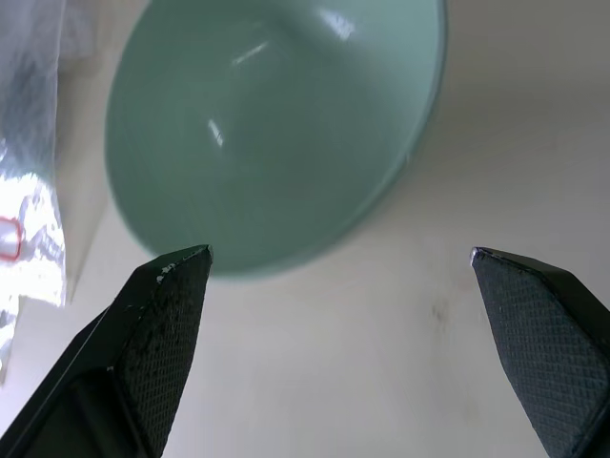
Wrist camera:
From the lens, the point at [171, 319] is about 0.07 m away.
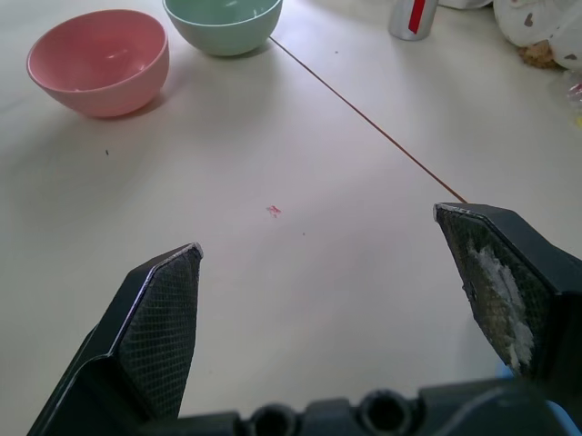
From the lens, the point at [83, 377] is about 0.06 m away.
